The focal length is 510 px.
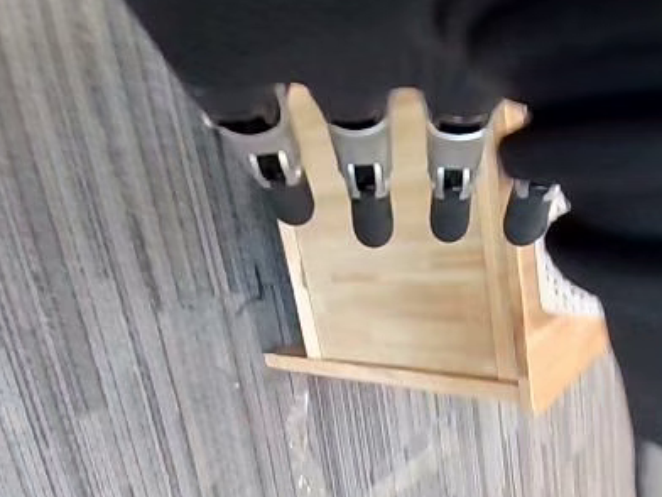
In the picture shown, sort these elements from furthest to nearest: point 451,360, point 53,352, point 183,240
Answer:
point 183,240 → point 53,352 → point 451,360

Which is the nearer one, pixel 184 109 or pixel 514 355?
pixel 514 355

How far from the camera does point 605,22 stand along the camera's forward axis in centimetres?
4.4

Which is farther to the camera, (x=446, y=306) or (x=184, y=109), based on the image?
(x=184, y=109)

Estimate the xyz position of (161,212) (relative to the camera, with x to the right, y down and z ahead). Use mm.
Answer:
(-215, -44, 731)

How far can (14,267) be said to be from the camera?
0.643m

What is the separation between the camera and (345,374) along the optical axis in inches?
27.80

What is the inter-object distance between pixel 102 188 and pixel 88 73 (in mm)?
132

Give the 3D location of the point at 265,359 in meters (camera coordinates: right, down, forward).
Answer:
(-0.098, 0.174, 0.813)

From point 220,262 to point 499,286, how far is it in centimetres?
42.7

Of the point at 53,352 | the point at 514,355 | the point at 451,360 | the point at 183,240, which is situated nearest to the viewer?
the point at 514,355

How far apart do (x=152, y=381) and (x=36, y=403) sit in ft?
0.411

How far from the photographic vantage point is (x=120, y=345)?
2.294 feet

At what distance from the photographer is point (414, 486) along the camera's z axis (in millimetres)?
969

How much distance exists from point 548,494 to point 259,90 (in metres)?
1.482

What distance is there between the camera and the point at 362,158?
0.152 metres

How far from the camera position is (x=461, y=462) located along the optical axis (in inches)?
41.52

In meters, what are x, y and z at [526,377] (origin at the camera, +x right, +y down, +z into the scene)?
(0.204, 0.136, 0.502)

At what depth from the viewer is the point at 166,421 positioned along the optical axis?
0.728 m

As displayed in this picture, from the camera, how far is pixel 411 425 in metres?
0.969

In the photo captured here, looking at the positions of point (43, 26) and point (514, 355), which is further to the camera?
point (43, 26)

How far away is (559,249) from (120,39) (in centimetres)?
74.5
